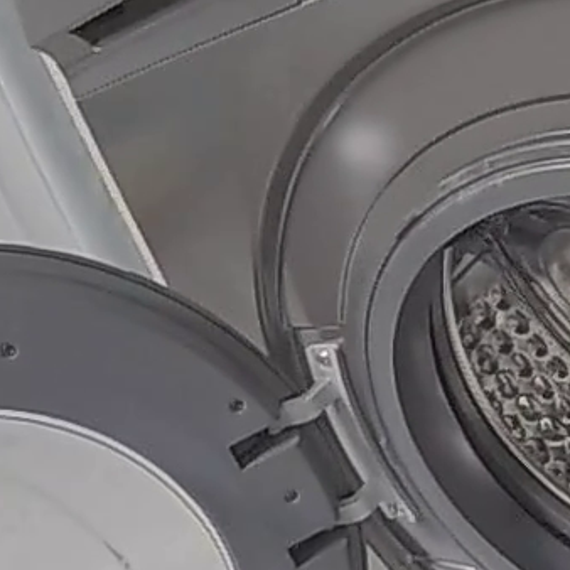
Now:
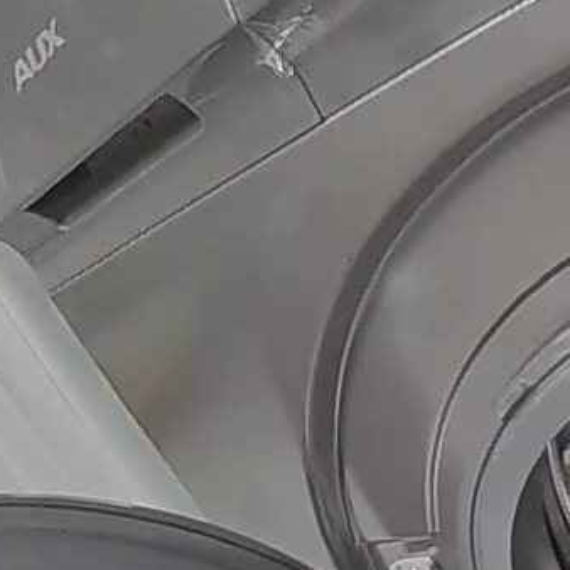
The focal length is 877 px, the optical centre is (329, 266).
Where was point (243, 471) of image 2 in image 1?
[208, 258]
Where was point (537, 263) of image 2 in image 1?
[433, 128]
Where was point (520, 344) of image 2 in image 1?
[416, 185]
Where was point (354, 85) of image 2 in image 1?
out of view
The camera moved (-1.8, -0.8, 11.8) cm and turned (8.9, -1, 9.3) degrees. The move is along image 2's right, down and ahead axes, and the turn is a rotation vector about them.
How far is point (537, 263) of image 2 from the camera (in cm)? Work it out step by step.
Same point in image 1: (433, 128)
Lens distortion: small
Corrected for the turn = (433, 128) rotated by (-8.9, 1, -9.3) degrees = (435, 249)
Shift in x = 435 - 537 = -102 px
Pixels from centre = 435 - 329 = 106 px
Depth = (focal length × move right - pixels from centre × move ahead) / shift = (877 × (-1.8) - 106 × 11.8) / (-102) = (-1578.6 - 1250.8) / (-102) = -2829.4 / (-102) = 27.7 cm
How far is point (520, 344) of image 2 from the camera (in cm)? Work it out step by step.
Same point in image 1: (416, 185)
Lens distortion: small
Corrected for the turn = (416, 185) rotated by (-8.9, 1, -9.3) degrees = (428, 307)
Shift in x = 428 - 520 = -92 px
Pixels from centre = 428 - 329 = 99 px
Depth = (focal length × move right - pixels from centre × move ahead) / shift = (877 × (-1.8) - 99 × 11.8) / (-92) = (-1578.6 - 1168.2) / (-92) = -2746.8 / (-92) = 29.9 cm
